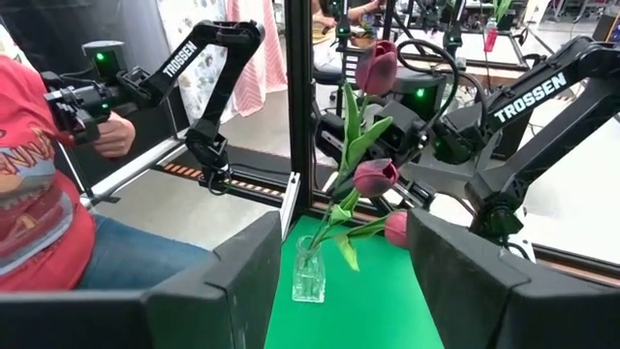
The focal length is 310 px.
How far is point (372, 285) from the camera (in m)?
0.543
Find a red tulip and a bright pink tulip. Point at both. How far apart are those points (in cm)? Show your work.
Red tulip: pixel (378, 62), depth ≈ 24.0 cm
Bright pink tulip: pixel (397, 218), depth ≈ 28.8 cm
Difference across the image ≈ 13.0 cm
Depth difference = 28.8 - 24.0 = 4.8 cm
Straight-line distance = sqrt(difference across the image^2 + depth difference^2) = sqrt(13.0^2 + 4.8^2) = 13.9 cm
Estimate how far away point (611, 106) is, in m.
0.409
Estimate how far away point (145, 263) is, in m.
0.659
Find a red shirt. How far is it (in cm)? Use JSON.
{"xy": [50, 258], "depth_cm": 55.6}
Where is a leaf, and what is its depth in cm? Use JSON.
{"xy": [341, 241], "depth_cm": 37.0}
